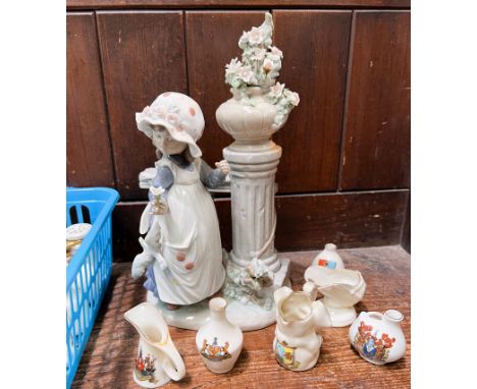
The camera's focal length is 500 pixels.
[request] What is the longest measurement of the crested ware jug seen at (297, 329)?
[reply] about 7.1 cm
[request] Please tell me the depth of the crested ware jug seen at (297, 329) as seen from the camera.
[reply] about 43.5 cm
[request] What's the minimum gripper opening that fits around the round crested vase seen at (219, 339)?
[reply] about 4.1 cm
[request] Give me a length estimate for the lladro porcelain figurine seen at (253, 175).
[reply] about 30.9 cm
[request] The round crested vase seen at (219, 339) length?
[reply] about 6.7 cm
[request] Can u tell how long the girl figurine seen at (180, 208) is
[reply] about 19.8 cm
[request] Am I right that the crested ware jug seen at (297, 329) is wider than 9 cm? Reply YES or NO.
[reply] NO
